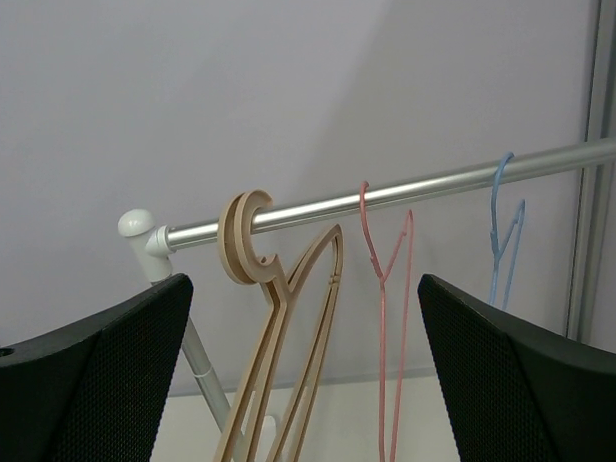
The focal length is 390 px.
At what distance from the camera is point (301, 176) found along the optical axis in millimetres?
583

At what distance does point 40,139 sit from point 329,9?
1.512ft

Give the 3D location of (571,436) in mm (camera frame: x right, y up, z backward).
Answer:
(44, -35, -65)

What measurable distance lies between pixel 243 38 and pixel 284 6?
6.3 centimetres

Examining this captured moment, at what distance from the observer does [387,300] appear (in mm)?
699

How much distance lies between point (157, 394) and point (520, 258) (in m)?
0.651

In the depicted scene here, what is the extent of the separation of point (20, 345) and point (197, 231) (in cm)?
24.7

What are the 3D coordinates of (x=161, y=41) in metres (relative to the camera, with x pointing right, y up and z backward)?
(-0.187, 0.242, -0.497)

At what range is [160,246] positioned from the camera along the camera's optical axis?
1.057ft

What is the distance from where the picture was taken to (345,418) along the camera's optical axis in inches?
28.55

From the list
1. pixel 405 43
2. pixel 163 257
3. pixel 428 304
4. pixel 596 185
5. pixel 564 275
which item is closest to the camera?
pixel 428 304

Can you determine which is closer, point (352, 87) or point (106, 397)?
point (106, 397)

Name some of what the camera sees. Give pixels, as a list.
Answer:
- blue wire hanger (497,248)
- pink hanger (382,321)

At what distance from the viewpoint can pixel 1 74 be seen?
1.743 feet

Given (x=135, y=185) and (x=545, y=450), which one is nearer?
(x=545, y=450)

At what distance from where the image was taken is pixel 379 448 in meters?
0.660

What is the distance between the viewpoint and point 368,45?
0.483 meters

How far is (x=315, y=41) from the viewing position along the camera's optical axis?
19.06 inches
